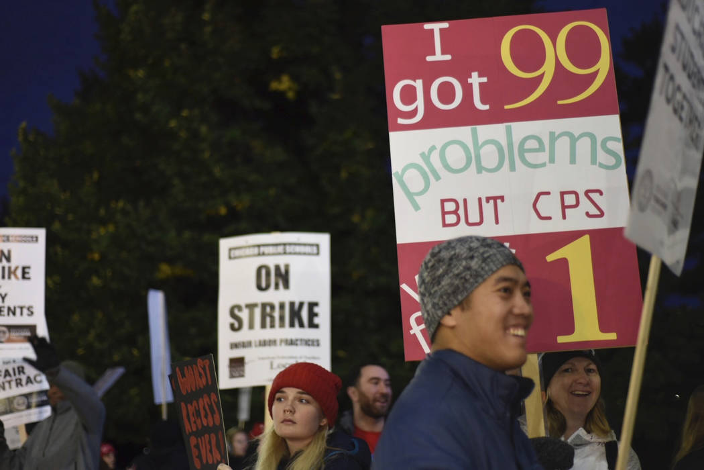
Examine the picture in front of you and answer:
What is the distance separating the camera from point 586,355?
461 cm

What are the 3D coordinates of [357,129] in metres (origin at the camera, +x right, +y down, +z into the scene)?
(0.10, -1.87, 18.78)

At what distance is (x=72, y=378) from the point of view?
6.95m

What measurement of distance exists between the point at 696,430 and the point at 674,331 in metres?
11.6

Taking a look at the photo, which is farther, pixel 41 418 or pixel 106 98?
pixel 106 98

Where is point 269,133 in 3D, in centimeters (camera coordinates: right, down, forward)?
(-163, -200, 2084)

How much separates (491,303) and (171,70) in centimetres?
1762

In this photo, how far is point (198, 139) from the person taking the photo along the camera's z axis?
62.6ft

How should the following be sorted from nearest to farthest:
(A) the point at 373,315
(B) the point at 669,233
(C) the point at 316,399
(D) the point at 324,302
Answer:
(B) the point at 669,233 < (C) the point at 316,399 < (D) the point at 324,302 < (A) the point at 373,315

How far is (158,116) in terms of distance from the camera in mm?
19219

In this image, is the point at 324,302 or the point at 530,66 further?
the point at 324,302

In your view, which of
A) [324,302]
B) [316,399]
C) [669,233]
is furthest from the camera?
[324,302]

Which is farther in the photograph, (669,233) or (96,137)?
(96,137)

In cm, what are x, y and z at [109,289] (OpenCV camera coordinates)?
(-427, 95, 1856)

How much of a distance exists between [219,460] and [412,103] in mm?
1785

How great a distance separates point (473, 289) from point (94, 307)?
55.3 feet

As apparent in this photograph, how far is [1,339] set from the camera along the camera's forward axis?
9492 mm

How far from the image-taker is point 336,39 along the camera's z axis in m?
20.1

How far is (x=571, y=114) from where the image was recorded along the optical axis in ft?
15.6

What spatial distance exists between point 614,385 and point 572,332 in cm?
1119

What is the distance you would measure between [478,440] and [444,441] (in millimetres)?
101

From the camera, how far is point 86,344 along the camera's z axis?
18.2 metres

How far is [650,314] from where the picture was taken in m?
2.73
